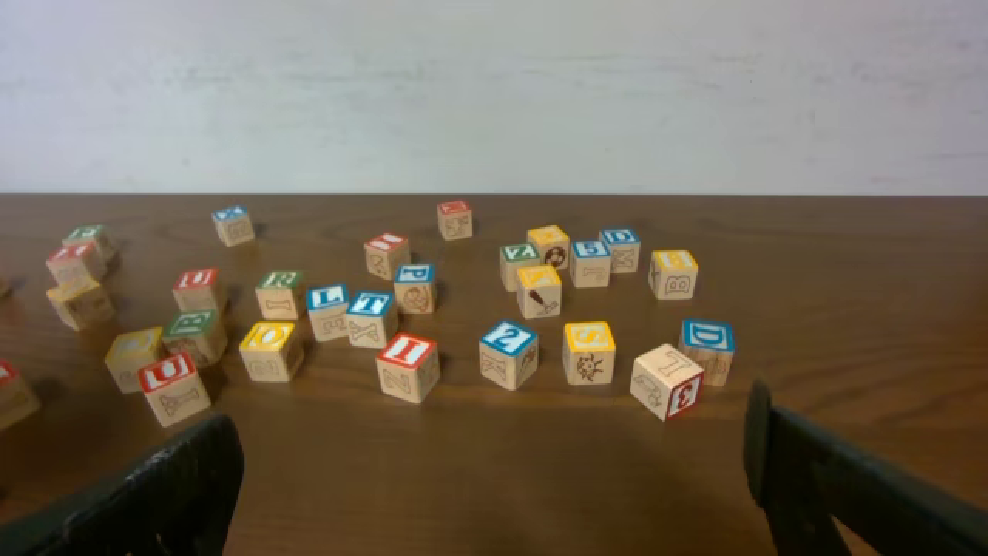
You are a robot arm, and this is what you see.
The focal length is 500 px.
How far should you strafe to line up with the yellow-topped cube @ 272,354, in mm? Answer: 146 millimeters to the left or so.
How far away along the pointing direction is the yellow-topped cube @ 272,354 from the gripper fingertips, in mm? Answer: Estimated 209 millimeters.
